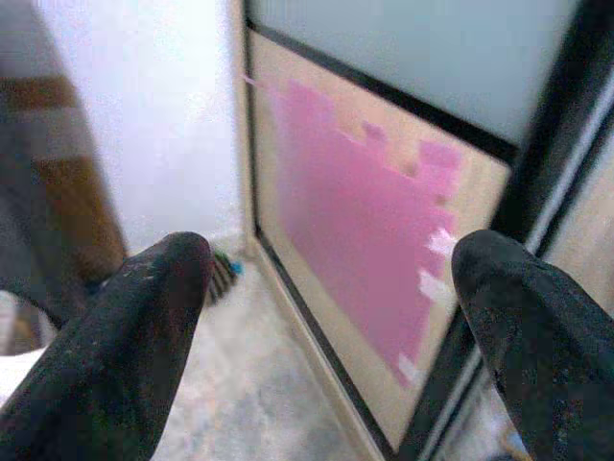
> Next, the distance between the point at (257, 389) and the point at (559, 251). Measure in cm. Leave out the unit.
74.8
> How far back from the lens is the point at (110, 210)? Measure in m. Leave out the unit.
1.006
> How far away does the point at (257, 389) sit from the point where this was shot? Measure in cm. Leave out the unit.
91.8
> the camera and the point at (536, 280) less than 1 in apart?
no
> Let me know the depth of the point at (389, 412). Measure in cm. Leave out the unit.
67.6
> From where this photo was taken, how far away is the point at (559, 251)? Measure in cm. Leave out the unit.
36.2
